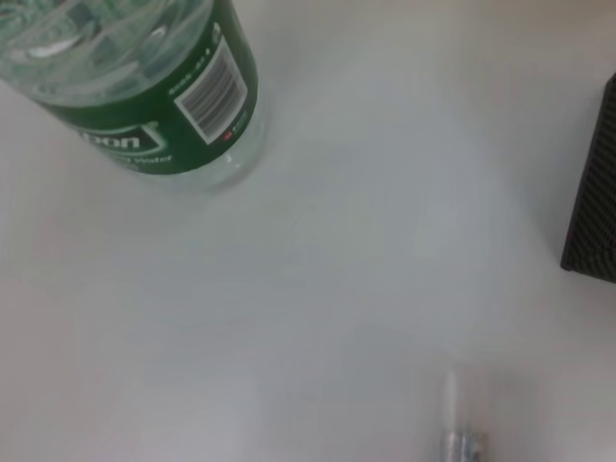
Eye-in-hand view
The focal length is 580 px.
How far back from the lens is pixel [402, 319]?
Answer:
approx. 7.7in
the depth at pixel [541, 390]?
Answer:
approx. 7.4in
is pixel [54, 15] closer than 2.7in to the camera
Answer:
no
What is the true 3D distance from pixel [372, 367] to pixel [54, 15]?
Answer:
approx. 5.4in
